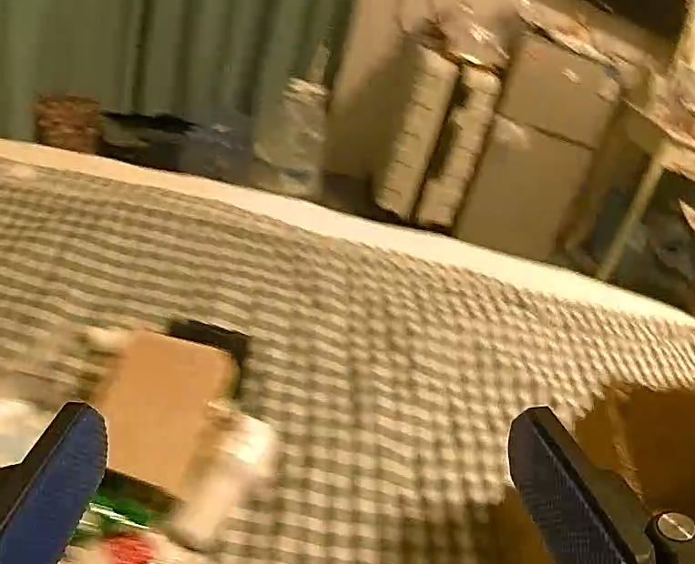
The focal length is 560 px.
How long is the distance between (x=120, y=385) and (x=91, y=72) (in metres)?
1.94

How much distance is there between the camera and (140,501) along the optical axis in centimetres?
30.9

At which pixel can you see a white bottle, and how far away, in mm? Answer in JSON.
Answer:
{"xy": [229, 482], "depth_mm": 340}

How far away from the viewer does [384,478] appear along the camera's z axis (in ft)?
1.29

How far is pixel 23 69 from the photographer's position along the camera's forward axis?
4.248 feet

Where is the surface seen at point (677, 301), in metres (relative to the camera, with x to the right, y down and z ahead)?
(1.088, 0.074, 1.618)

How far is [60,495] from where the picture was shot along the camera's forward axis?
0.08 m

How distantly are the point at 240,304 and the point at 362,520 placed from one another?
227 millimetres

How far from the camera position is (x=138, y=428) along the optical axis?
0.33 metres

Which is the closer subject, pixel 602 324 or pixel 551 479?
pixel 551 479

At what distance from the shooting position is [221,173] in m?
1.64

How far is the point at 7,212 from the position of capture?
0.50 meters

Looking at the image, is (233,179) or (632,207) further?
(632,207)

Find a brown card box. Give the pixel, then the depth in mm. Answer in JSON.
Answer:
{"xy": [165, 409], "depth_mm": 335}

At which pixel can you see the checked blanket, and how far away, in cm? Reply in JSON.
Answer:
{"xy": [374, 364], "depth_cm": 48.6}

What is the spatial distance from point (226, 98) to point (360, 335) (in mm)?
1885

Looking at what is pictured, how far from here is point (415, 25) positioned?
6.352 feet

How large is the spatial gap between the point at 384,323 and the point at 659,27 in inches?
80.59

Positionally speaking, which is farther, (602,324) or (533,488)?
(602,324)

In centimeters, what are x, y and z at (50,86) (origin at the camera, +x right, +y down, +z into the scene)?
(-98.4, -64.9, 160.1)
